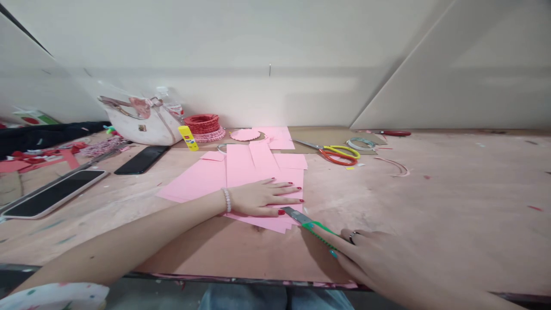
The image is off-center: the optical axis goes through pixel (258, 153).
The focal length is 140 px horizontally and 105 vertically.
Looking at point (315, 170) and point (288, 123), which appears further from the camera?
point (288, 123)

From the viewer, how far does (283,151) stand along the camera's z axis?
0.46m

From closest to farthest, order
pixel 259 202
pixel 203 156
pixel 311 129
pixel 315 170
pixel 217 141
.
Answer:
pixel 259 202 < pixel 315 170 < pixel 203 156 < pixel 217 141 < pixel 311 129

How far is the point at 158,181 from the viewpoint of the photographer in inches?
13.89

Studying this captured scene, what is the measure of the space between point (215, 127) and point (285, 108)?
313 millimetres

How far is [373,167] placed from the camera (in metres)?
0.40

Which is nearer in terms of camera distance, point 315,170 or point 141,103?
point 315,170

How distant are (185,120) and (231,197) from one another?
43.1 centimetres

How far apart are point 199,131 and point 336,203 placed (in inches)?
20.08

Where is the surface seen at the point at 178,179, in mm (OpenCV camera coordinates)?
(-211, 91, 356)

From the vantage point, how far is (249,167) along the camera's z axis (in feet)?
1.28

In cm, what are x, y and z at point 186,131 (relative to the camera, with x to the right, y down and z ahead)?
(-22.6, -9.0, 42.0)

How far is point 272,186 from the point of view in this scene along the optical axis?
1.017 ft

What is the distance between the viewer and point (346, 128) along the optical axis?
609 mm

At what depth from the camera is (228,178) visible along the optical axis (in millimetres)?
353

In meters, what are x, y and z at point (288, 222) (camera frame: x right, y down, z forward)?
(0.056, 0.172, 0.253)

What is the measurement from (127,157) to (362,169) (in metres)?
0.74

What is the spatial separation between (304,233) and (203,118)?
1.941ft

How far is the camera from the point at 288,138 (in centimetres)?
53.1

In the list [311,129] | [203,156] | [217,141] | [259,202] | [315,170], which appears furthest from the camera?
[311,129]

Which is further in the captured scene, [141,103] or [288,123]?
[288,123]

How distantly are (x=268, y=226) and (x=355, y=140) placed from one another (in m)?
0.51

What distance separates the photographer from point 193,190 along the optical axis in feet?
1.06
